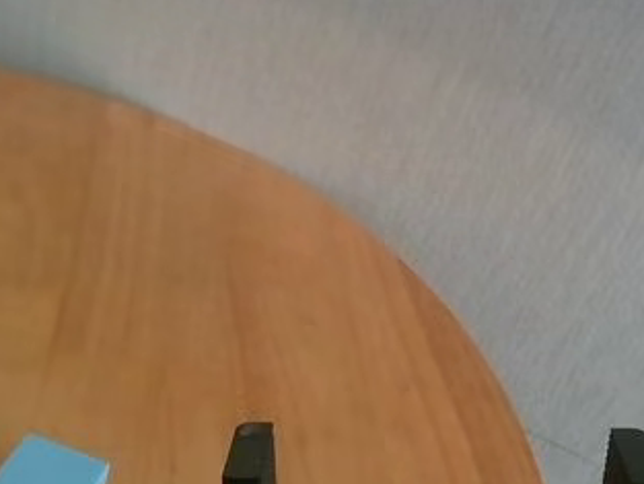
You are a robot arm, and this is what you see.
Query: what is distance between the spot at (266, 202) and the spot at (466, 15)
Report lengths in cm.
Result: 18 cm
Query: what is distance between the spot at (326, 29) and the spot at (50, 182)
Report lengths in cm.
Result: 20 cm
Query: what is distance between the spot at (225, 431) and the spot at (601, 21)
Report lengths in cm.
Result: 32 cm
Query: Next: the spot at (326, 29) or the spot at (225, 431), which is closer to the camera?
Result: The spot at (225, 431)
Query: What's the depth of the spot at (50, 182) in this frame? Report lengths in cm.
Result: 48 cm
